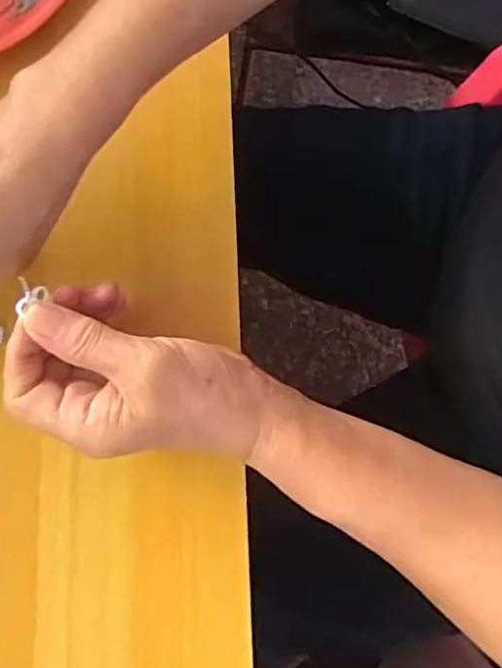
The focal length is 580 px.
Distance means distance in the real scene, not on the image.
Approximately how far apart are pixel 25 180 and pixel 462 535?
0.261 m

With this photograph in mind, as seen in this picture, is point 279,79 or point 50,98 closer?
point 50,98

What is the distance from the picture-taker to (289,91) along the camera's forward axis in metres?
0.904

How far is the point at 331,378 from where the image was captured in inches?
34.19

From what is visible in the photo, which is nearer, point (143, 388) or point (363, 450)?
point (143, 388)

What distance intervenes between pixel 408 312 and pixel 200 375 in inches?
11.44

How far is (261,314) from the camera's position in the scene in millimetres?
895

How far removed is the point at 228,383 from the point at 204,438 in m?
0.029

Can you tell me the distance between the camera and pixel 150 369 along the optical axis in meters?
0.268

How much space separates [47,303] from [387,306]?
0.324 metres

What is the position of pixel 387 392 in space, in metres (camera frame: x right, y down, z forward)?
(0.125, 0.050, 0.563)

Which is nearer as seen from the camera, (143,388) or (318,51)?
(143,388)

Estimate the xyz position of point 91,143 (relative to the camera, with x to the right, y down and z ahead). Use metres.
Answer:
(-0.078, -0.093, 0.265)

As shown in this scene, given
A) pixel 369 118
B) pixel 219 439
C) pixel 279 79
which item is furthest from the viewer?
pixel 279 79

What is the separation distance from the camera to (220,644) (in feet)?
1.069

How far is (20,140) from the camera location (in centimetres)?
25.0

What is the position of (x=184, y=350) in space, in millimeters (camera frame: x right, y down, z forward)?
(-32, 6, 279)

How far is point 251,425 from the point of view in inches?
11.31

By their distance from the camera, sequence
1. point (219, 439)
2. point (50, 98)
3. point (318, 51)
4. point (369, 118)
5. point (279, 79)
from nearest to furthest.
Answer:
1. point (50, 98)
2. point (219, 439)
3. point (369, 118)
4. point (318, 51)
5. point (279, 79)

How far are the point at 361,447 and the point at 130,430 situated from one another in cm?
11.6

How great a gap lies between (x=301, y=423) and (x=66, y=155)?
173mm

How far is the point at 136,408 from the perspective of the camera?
27.0 cm

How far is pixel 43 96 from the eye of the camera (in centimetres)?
24.9
